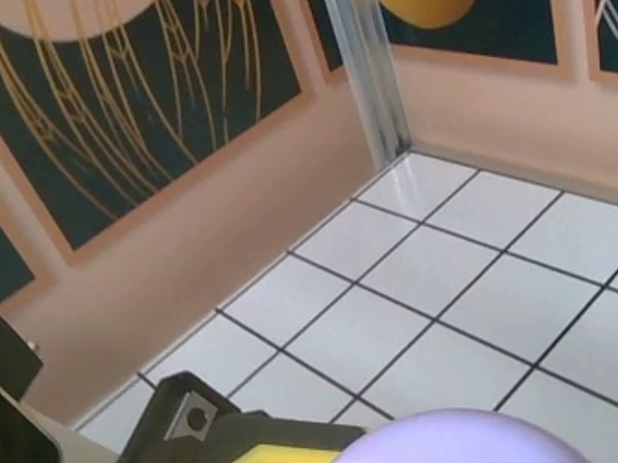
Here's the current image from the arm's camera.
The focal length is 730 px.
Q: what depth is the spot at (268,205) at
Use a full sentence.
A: The distance between the lens and the spot at (268,205) is 32.7 in.
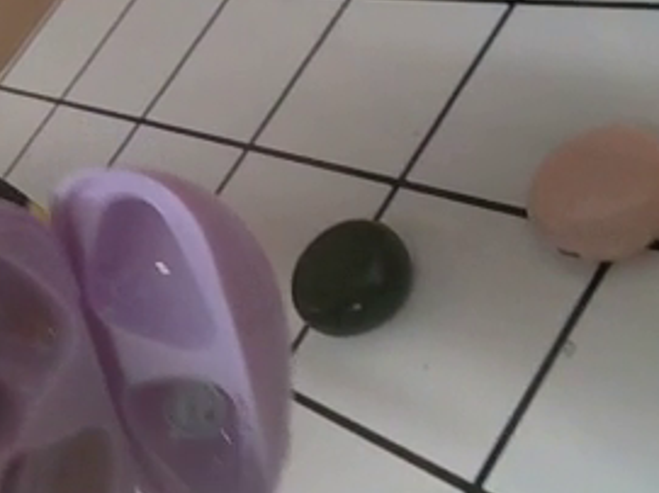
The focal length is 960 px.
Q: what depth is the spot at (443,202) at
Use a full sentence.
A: The distance between the lens and the spot at (443,202) is 15.6 in.
